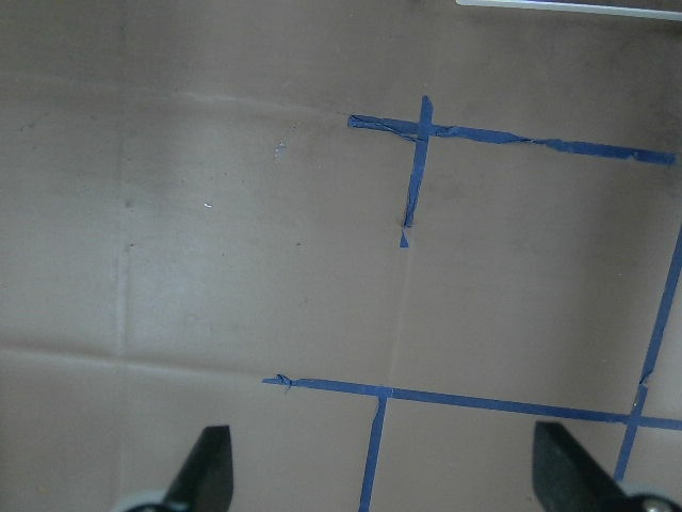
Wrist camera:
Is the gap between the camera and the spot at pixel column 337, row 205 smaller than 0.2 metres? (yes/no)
No.

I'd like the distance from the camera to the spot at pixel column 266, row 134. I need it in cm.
41.6 centimetres.

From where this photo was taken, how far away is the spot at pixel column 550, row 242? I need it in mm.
433 millimetres.

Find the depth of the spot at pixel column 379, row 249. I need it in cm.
43.6 centimetres.

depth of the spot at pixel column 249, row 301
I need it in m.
0.447 metres.

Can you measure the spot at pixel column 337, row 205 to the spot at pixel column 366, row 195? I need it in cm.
2.6 centimetres.

